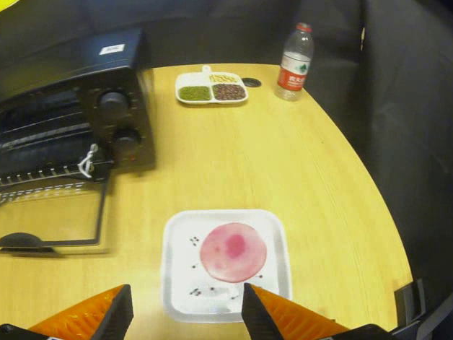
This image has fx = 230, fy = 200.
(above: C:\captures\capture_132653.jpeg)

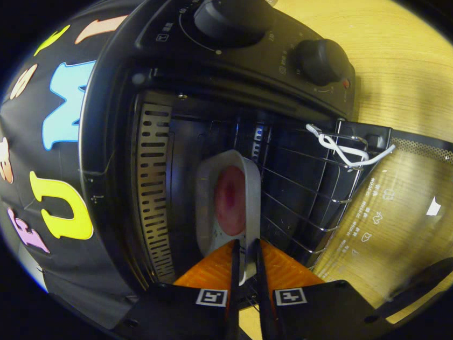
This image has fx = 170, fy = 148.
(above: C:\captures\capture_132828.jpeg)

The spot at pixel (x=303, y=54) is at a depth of 70 mm.
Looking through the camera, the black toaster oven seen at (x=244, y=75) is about 72 mm away.
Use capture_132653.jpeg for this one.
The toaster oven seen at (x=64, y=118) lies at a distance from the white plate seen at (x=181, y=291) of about 402 mm.
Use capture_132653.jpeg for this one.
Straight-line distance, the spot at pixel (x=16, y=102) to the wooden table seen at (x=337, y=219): 473 mm.
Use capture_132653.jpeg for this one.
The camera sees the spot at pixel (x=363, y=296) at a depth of 222 mm.
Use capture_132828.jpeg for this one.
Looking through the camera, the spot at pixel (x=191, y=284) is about 74 mm away.
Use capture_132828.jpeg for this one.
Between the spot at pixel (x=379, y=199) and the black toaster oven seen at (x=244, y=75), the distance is 144 mm.
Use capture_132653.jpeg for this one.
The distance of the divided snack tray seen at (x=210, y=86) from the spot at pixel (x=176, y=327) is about 523 mm.
